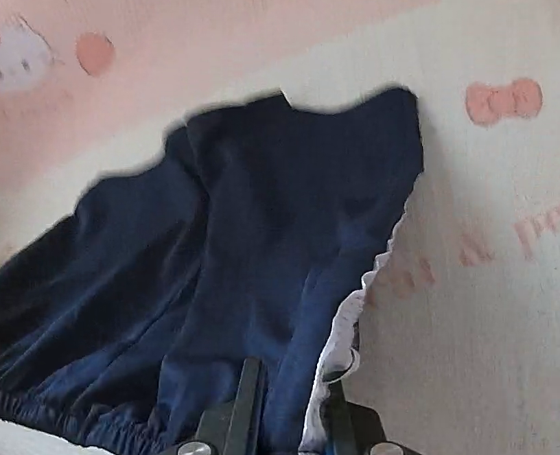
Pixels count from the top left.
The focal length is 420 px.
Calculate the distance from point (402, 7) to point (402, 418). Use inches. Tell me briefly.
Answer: approx 14.6 inches
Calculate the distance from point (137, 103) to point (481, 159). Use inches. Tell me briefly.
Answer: approx 16.8 inches
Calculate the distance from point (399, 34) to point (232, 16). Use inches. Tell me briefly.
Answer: approx 8.9 inches
